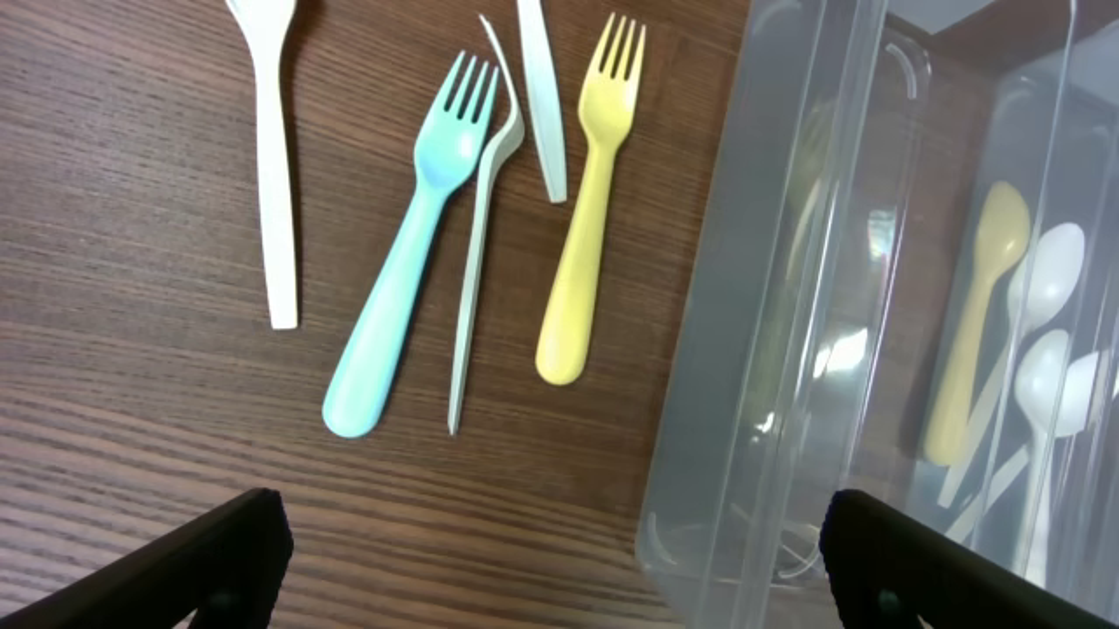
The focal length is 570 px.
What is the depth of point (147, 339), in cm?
20.7
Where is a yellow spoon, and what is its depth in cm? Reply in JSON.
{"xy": [1004, 217], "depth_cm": 31.4}
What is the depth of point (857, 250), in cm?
29.1
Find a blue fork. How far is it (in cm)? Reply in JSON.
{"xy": [451, 133], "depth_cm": 23.1}
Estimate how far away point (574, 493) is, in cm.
25.3
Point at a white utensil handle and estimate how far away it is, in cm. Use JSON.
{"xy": [273, 175], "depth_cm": 21.5}
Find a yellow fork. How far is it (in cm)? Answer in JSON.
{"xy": [607, 98], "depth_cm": 24.9}
